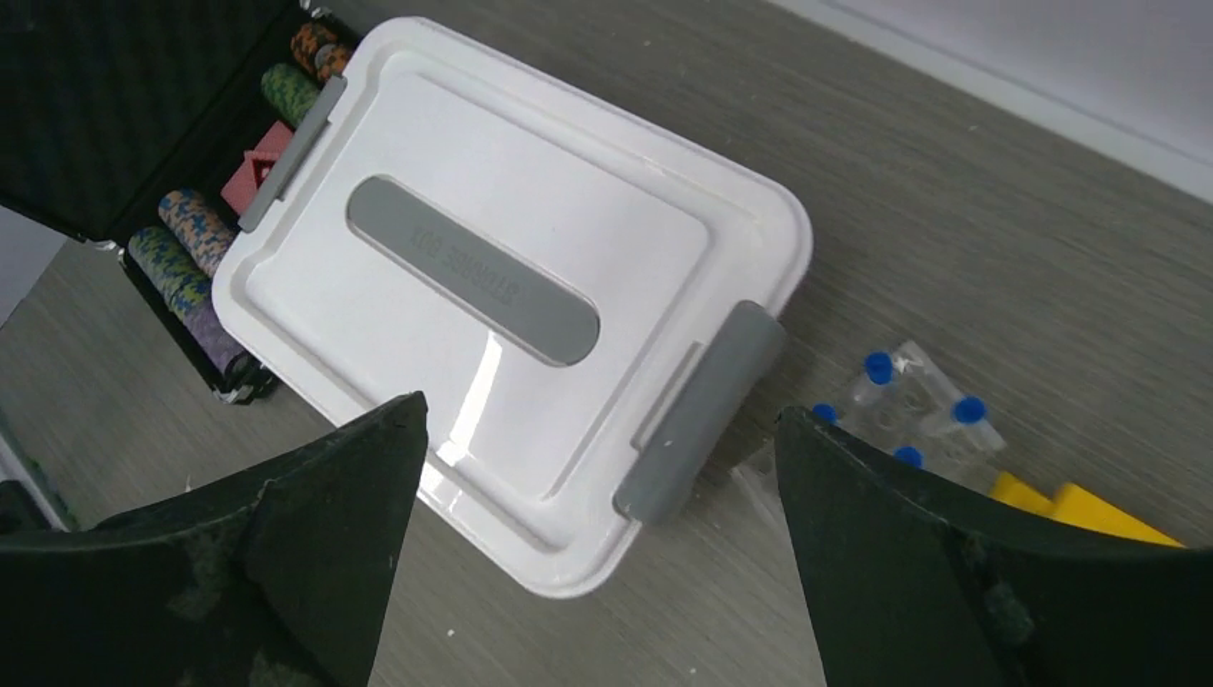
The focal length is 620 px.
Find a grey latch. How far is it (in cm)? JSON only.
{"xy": [743, 349], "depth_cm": 26.5}
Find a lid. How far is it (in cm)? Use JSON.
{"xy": [502, 256], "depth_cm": 30.8}
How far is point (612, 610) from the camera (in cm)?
41.2
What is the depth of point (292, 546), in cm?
8.9
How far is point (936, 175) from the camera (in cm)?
40.5
